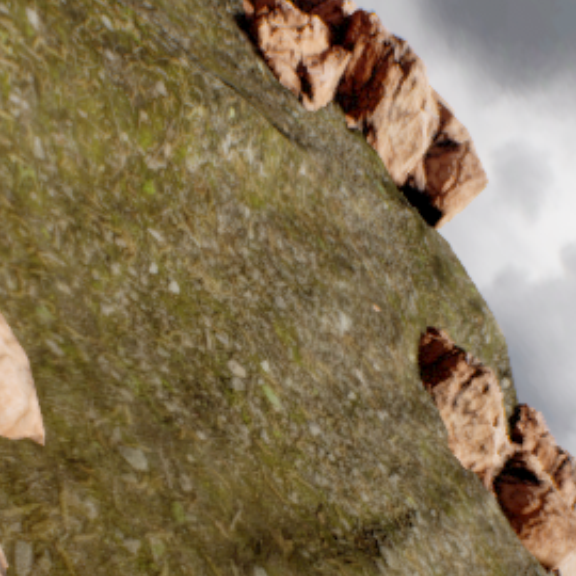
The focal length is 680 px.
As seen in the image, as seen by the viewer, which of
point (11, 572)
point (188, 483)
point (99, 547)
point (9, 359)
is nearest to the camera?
point (11, 572)

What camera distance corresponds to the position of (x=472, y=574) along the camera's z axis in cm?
4219

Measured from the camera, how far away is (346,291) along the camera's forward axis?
5819cm

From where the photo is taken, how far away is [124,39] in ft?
149

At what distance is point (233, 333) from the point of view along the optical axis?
40174mm

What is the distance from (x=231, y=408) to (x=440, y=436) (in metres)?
28.7

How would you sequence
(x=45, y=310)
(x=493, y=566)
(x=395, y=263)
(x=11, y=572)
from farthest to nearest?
(x=395, y=263), (x=493, y=566), (x=45, y=310), (x=11, y=572)

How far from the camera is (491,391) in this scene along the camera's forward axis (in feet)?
214

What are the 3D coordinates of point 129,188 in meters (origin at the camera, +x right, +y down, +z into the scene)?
(-8.88, -5.11, 40.11)

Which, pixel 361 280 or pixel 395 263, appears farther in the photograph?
pixel 395 263

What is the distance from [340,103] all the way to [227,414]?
60.6 metres

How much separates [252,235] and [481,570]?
1109 inches

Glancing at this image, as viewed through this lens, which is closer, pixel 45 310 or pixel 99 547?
pixel 99 547

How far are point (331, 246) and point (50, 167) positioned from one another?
3125 cm

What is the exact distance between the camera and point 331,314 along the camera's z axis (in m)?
52.8

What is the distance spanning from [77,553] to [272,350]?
24517mm

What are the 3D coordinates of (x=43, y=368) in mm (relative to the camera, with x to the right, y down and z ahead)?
(-9047, 3049, 25060)

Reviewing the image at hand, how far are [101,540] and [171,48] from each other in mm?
38403

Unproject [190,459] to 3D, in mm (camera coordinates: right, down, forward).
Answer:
(-4078, 7249, 27765)

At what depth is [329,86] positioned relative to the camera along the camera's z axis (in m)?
83.4

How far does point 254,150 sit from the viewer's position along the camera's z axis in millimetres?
55526

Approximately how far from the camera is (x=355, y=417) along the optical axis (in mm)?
45840

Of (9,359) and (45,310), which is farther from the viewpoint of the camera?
(45,310)
